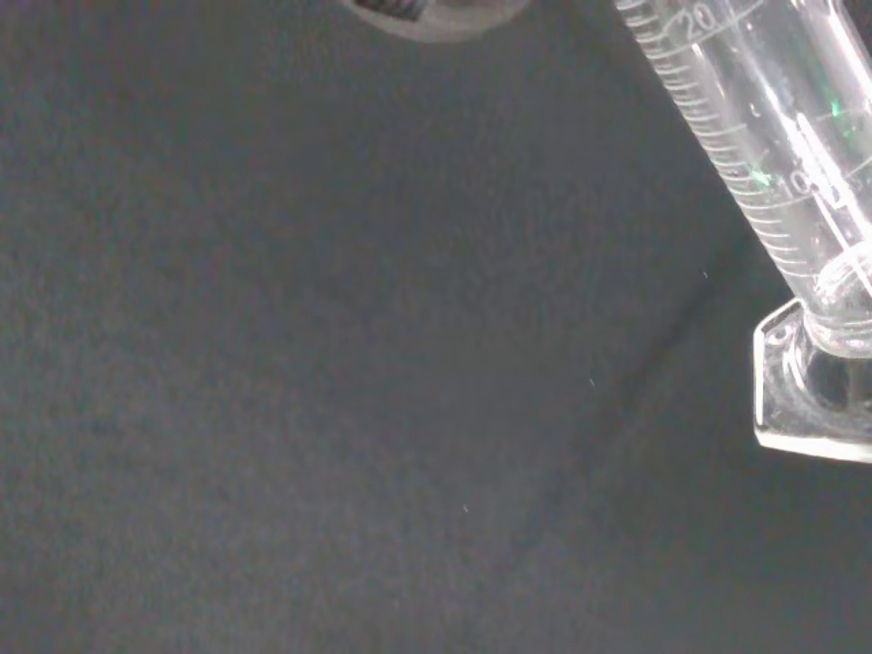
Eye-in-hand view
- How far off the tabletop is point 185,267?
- Its height is 0.0 centimetres.
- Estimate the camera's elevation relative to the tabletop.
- The camera is at 27.2 centimetres.
